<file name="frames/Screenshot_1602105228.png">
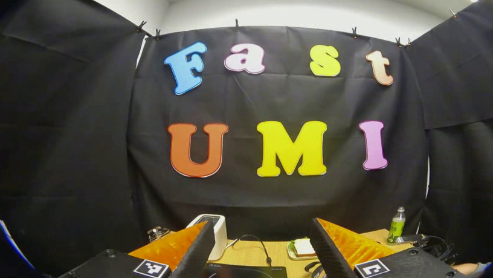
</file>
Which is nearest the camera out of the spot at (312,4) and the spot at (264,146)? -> the spot at (264,146)
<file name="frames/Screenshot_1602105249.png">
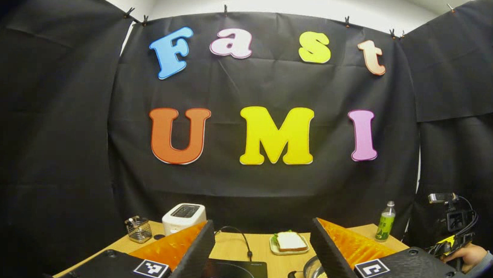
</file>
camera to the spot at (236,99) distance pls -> about 926 mm
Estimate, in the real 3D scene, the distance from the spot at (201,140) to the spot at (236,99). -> about 279 mm
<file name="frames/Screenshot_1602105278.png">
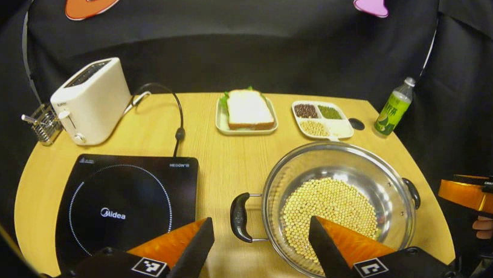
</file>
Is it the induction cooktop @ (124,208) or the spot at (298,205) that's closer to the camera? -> the induction cooktop @ (124,208)
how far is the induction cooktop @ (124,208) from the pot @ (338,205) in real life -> about 369 mm
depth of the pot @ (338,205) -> about 311 mm
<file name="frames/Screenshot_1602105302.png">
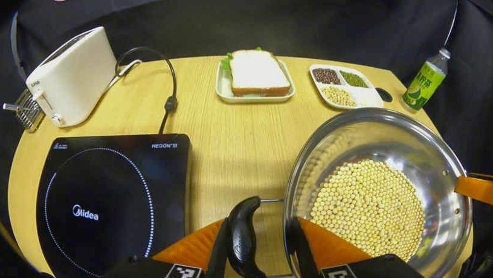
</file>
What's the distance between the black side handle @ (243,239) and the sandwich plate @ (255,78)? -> about 307 mm
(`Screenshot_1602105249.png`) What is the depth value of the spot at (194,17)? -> about 961 mm
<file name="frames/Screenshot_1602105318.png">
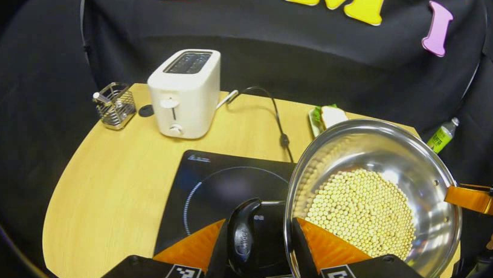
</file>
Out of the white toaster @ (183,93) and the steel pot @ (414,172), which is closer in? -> the steel pot
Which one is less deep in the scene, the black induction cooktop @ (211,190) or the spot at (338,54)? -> the black induction cooktop @ (211,190)
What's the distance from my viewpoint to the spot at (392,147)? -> about 219 mm
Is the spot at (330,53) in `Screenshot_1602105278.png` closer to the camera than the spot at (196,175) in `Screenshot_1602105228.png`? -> yes
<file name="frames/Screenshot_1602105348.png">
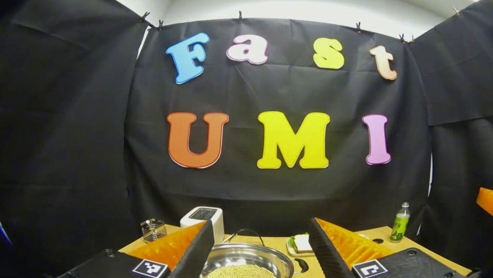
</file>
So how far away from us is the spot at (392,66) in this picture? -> about 909 mm
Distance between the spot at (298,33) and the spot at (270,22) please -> about 198 mm
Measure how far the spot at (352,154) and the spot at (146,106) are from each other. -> about 1152 mm
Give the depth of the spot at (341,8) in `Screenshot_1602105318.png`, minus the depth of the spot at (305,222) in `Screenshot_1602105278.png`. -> 139 mm
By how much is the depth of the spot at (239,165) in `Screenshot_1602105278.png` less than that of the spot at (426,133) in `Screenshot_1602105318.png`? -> 329 mm
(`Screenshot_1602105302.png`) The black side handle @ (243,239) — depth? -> about 121 mm
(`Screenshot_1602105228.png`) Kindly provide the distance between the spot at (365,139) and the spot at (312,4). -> about 1243 mm
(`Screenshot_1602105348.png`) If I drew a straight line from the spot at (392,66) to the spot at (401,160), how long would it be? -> about 693 mm
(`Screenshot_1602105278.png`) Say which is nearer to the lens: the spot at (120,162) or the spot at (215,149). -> the spot at (120,162)
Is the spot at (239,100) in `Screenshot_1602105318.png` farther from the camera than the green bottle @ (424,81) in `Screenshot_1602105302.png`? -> yes
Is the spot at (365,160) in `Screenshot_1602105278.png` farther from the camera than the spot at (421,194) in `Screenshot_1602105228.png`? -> no
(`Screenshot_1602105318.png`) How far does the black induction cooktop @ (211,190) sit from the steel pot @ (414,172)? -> about 333 mm
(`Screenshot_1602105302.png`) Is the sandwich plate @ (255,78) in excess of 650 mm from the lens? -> no
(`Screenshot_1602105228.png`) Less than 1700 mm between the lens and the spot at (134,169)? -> yes
